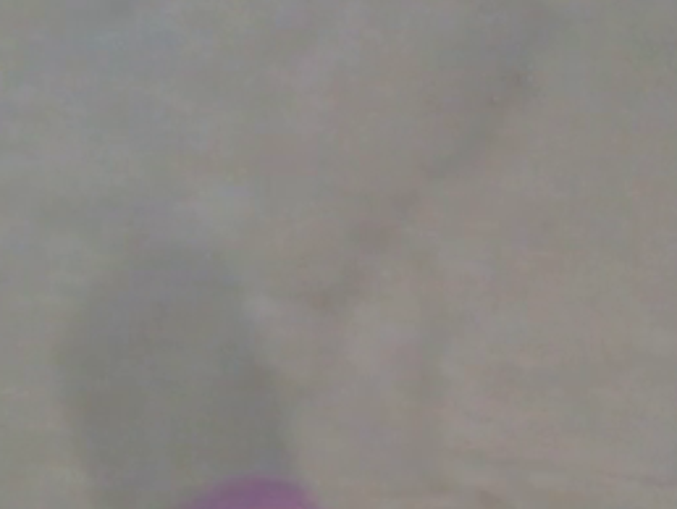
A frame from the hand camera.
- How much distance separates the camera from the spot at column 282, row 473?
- Roughly 0.274 m
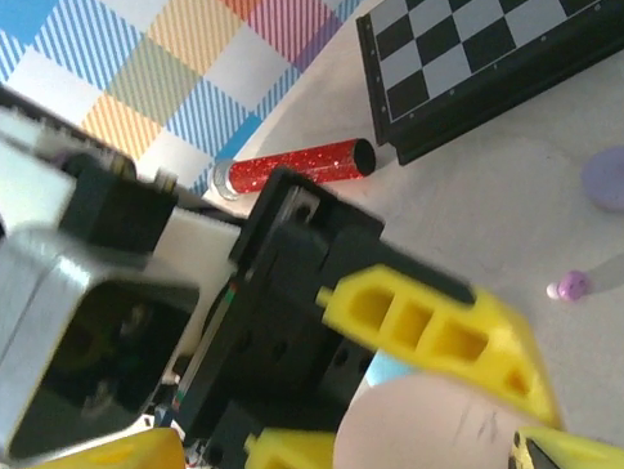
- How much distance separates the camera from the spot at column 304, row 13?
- Roughly 0.680 m
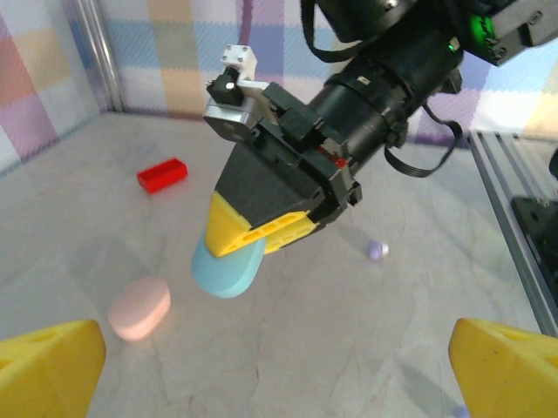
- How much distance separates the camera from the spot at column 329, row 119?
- Roughly 0.207 m
